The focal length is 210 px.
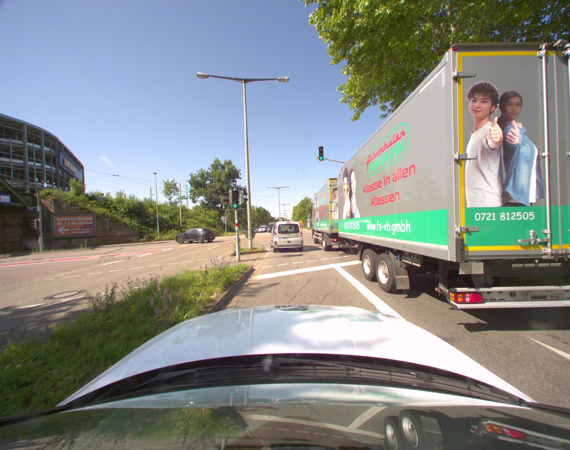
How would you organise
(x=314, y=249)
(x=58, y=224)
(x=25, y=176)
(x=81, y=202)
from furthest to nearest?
(x=25, y=176) → (x=81, y=202) → (x=58, y=224) → (x=314, y=249)

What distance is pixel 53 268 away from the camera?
35.7ft

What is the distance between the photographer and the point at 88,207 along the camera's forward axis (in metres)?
27.9

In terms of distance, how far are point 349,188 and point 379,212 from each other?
245 centimetres

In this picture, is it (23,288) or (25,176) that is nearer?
(23,288)

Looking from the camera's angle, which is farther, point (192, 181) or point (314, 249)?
point (192, 181)

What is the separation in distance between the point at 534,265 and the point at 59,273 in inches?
596

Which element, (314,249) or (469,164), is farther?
(314,249)

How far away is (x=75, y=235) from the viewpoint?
26463mm

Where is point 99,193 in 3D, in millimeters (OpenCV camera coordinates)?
(-27923, -4418, 31429)

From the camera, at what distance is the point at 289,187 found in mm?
48964

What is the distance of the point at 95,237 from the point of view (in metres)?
27.7

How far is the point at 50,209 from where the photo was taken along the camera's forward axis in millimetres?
25629

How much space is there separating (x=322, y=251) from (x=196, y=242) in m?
18.8

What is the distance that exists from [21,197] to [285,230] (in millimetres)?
32873

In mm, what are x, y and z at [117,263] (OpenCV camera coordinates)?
(-9409, 2133, 11674)

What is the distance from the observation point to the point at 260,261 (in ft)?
30.3

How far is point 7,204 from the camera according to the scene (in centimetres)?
2270

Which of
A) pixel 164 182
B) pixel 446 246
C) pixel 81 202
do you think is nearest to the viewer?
pixel 446 246

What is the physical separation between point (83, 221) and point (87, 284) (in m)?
28.2

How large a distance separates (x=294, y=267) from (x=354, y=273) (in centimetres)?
209

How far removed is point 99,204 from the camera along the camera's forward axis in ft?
99.3

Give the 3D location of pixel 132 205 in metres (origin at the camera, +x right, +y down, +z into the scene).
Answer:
(-23.45, -2.71, 31.87)
